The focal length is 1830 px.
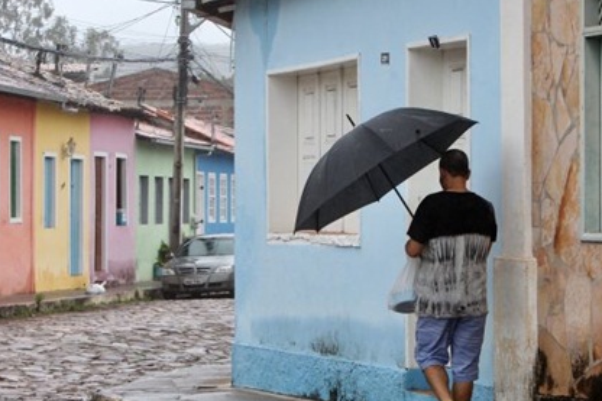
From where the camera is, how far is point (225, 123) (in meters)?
72.1

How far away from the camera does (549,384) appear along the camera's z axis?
10764 mm

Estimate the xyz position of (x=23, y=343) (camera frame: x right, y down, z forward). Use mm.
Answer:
(-3492, 1806, 23059)

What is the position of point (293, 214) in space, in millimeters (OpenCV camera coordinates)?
(-65, 119, 14979)

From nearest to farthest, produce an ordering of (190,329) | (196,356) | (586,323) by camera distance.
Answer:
(586,323)
(196,356)
(190,329)

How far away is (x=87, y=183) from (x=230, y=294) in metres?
4.16

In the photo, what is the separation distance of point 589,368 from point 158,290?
2883cm

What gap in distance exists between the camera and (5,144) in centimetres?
3490

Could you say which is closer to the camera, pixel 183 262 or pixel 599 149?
pixel 599 149

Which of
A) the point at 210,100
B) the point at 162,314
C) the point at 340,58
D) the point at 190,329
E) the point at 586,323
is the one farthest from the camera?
the point at 210,100

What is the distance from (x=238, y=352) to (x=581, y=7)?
5873 mm

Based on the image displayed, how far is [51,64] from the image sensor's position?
7261 cm

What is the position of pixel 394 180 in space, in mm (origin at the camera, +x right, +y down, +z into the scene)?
(562, -122, 10986)

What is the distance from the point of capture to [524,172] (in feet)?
35.9

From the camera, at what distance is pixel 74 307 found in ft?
110

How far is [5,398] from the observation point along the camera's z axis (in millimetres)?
15920

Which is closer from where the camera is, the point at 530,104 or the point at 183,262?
the point at 530,104

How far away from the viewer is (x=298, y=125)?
49.1 ft

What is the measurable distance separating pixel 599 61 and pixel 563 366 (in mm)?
1786

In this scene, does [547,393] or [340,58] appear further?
[340,58]

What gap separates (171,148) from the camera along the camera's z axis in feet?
155

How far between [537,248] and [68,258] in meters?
28.2

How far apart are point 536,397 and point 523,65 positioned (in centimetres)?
199
